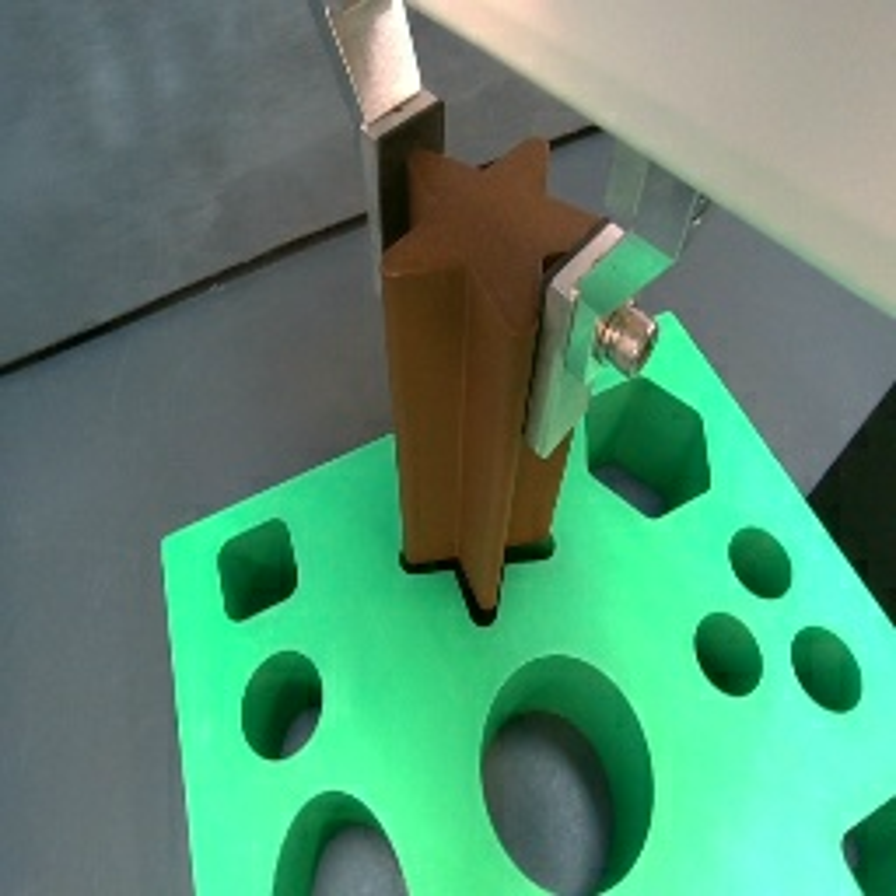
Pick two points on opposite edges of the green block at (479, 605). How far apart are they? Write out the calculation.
True size ≈ 24.6 cm
Edges: (169, 605), (873, 605)
Size in pixels = 873 - 169 = 704 px
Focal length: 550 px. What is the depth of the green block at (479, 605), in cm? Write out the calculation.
Depth = focal length * true size / size in pixels = 550 * 24.6 / 704 = 19.2 cm
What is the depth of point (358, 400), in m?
0.30
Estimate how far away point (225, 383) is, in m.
0.30
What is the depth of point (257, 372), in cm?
30.8
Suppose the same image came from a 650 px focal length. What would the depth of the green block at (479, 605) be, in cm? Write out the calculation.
Depth = focal length * true size / size in pixels = 650 * 24.6 / 704 = 22.7 cm
